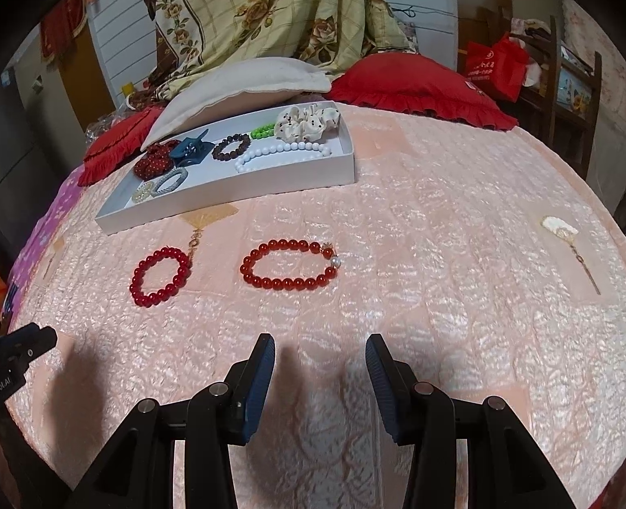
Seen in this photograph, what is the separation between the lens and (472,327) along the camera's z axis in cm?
13.1

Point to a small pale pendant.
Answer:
[560, 228]

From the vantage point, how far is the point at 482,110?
1.084 ft

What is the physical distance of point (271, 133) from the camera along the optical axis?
34.1 cm

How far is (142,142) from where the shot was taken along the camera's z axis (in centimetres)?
44.7

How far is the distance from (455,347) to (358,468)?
8.9 cm

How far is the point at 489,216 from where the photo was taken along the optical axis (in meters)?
0.191

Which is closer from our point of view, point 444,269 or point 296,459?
point 296,459

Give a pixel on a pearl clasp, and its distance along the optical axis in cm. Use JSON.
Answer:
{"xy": [336, 262], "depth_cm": 17.8}

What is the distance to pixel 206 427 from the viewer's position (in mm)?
54

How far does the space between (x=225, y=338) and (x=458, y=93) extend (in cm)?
51.4

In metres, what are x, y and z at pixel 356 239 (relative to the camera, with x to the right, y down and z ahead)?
(0.033, -0.012, 0.191)

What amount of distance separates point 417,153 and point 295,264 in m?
0.213

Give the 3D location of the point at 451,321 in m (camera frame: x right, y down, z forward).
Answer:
(0.087, 0.040, 0.136)

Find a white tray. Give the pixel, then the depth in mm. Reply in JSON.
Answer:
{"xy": [232, 192], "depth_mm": 238}

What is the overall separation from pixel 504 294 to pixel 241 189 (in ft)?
0.808

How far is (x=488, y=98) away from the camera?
33.4 centimetres

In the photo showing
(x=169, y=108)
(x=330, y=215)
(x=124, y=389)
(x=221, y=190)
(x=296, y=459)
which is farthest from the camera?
(x=169, y=108)

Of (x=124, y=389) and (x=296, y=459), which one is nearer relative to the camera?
(x=296, y=459)

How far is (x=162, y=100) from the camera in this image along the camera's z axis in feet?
2.358
